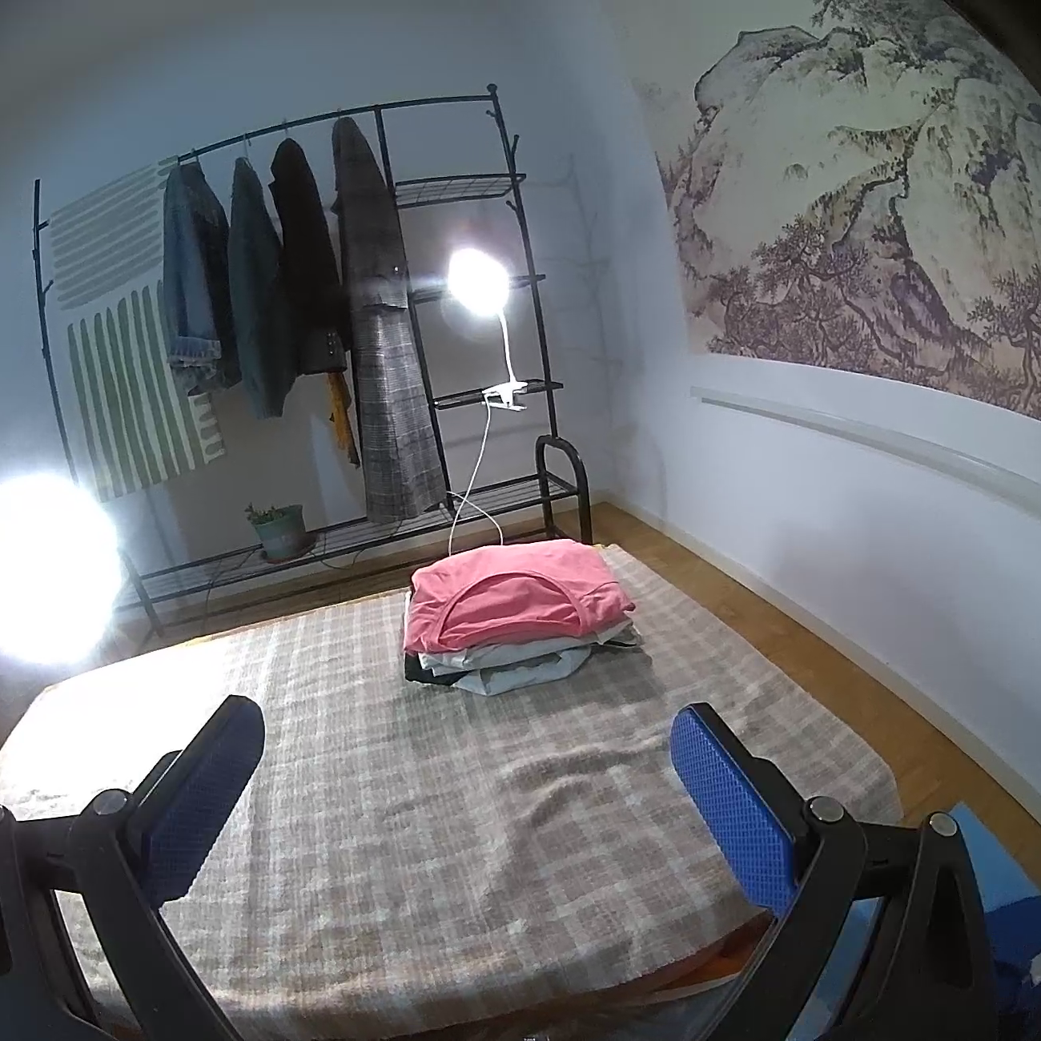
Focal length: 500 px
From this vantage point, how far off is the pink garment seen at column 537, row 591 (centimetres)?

57.8 centimetres.

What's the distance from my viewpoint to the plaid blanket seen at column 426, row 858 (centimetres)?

35.4 centimetres.

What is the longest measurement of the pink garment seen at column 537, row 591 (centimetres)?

25.1 centimetres.

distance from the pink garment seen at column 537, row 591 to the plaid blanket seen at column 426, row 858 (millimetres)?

329 millimetres.

